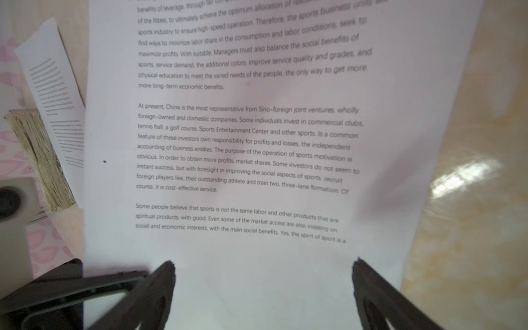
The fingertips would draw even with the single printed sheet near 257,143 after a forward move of 5.7 cm.
